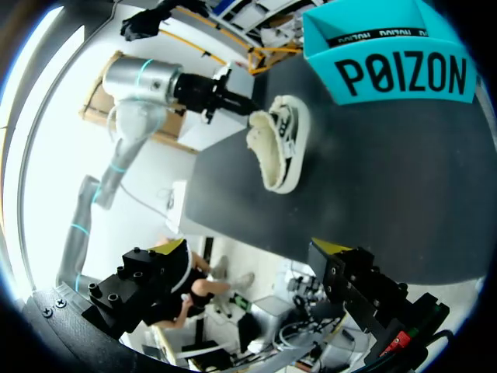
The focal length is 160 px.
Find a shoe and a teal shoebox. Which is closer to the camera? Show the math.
Shoe: pixel (278, 134), depth ≈ 31.3 cm
Teal shoebox: pixel (363, 65), depth ≈ 17.7 cm
Depths: 17.7 < 31.3
Answer: teal shoebox
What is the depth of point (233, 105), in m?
0.333
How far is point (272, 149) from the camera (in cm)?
38.2
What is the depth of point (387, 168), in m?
0.217
